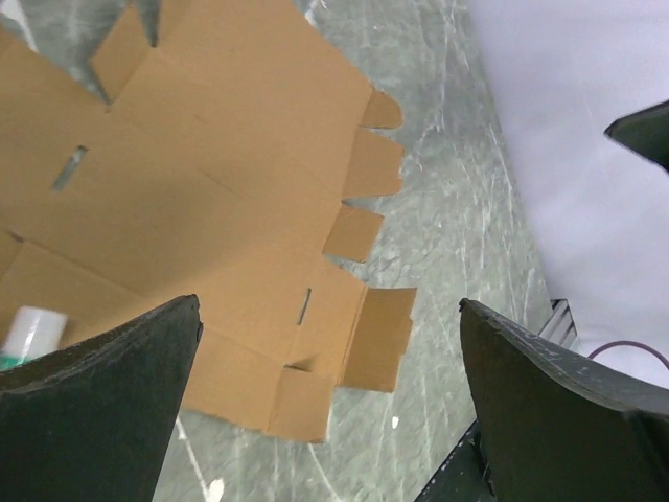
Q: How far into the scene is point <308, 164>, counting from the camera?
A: 36.6 cm
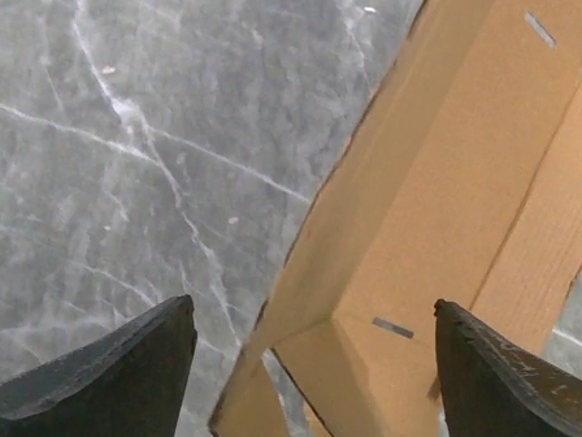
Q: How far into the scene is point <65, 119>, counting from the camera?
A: 37.8 cm
